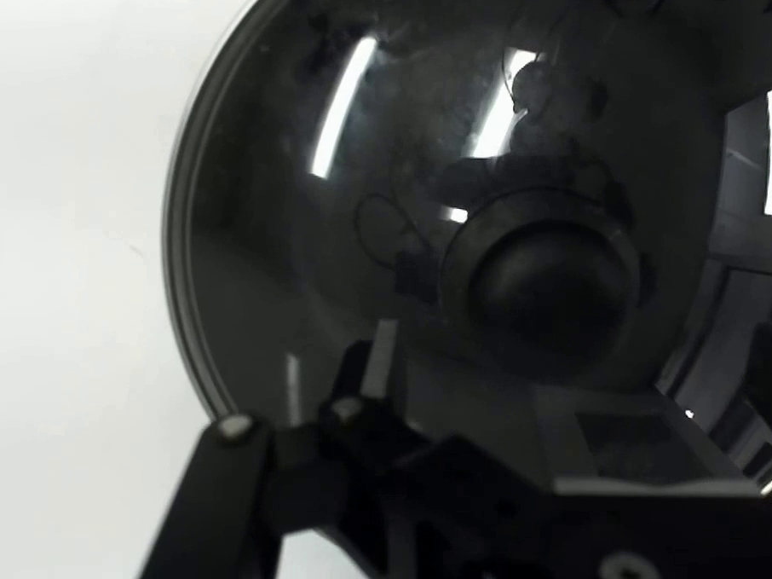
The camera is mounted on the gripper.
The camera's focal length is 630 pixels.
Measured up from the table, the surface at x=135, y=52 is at 0.0 inches.
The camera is 12.6 inches above the table.
